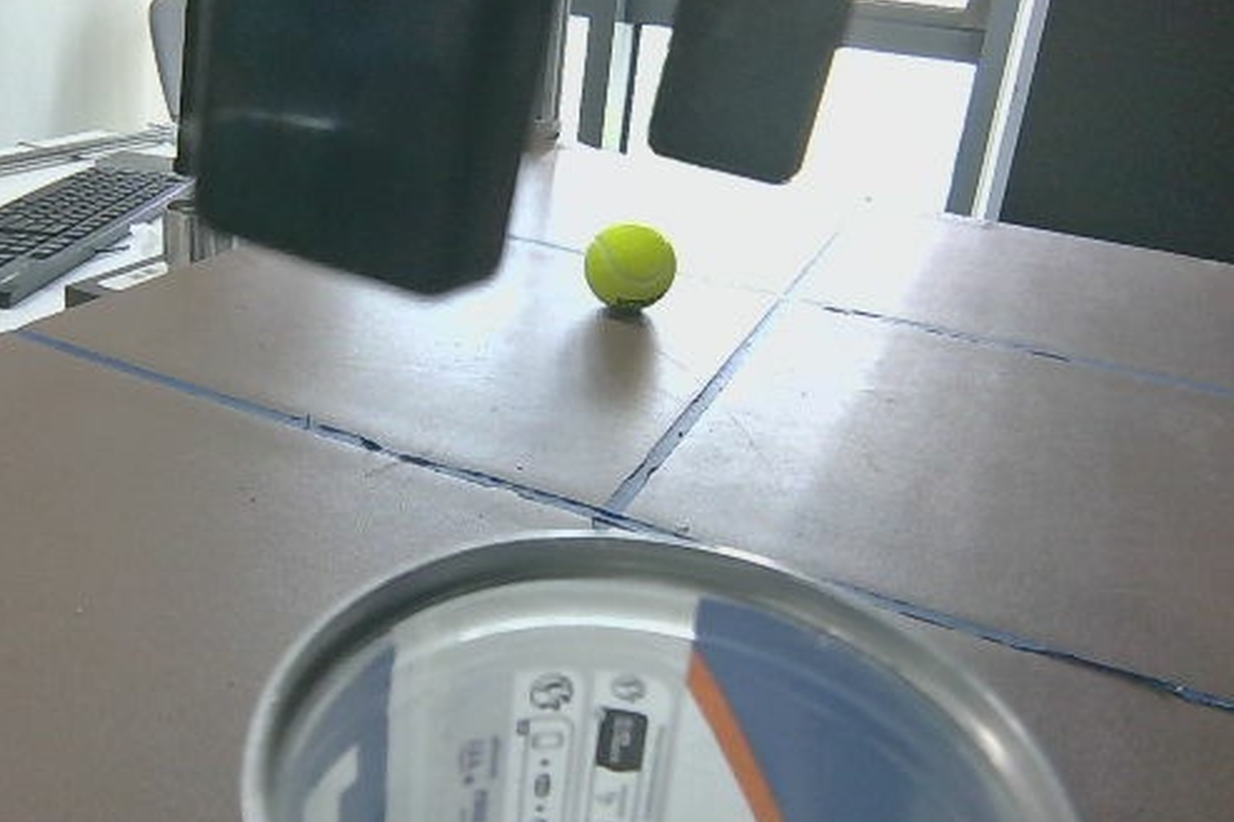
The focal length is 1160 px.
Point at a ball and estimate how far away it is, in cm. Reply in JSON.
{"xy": [628, 256], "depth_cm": 82.5}
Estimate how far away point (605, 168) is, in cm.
128.9
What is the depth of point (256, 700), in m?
0.424
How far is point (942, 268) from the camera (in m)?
1.029
